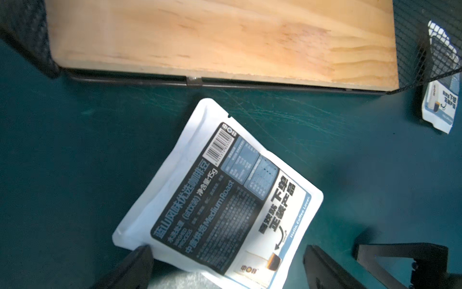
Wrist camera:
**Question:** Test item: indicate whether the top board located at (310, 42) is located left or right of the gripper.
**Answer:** Right

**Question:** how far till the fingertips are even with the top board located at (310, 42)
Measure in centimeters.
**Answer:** 9.0 centimeters

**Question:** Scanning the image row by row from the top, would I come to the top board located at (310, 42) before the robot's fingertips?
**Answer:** Yes

